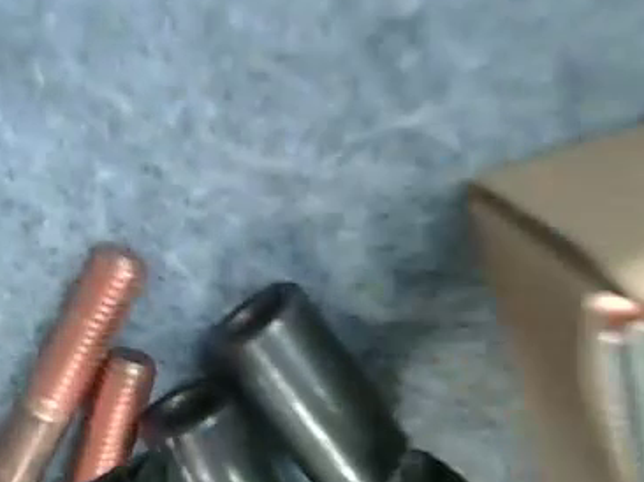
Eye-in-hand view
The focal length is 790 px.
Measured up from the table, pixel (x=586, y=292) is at 2 inches.
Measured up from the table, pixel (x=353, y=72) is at 0 inches.
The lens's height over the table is 5 inches.
